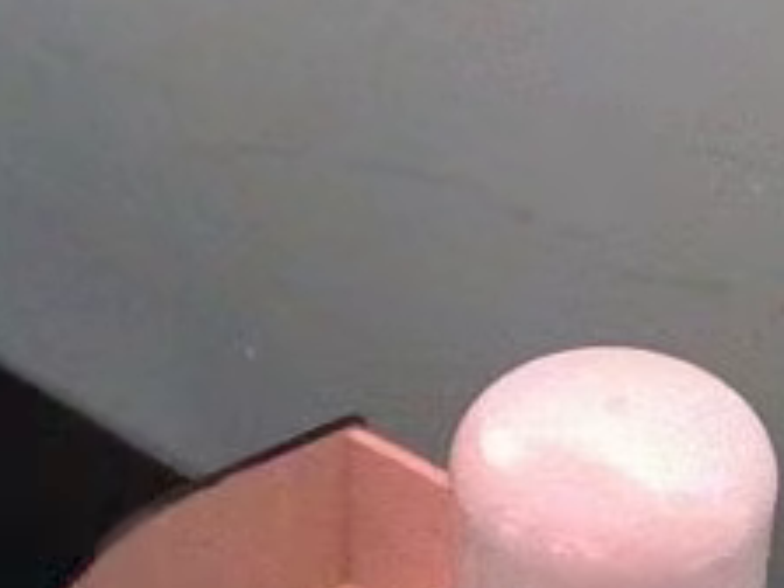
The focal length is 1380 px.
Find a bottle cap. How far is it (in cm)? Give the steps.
Location: (607, 467)
Edges: (460, 532), (771, 532)
Size in the image = 771 - 460 = 311 px
True size ≈ 3.1 cm
Distance from the camera = focal length · true size / size in the image = 1380 · 3.1 / 311 = 13.8 cm
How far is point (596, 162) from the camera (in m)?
0.44
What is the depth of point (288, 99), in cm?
53.4
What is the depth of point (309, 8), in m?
0.51
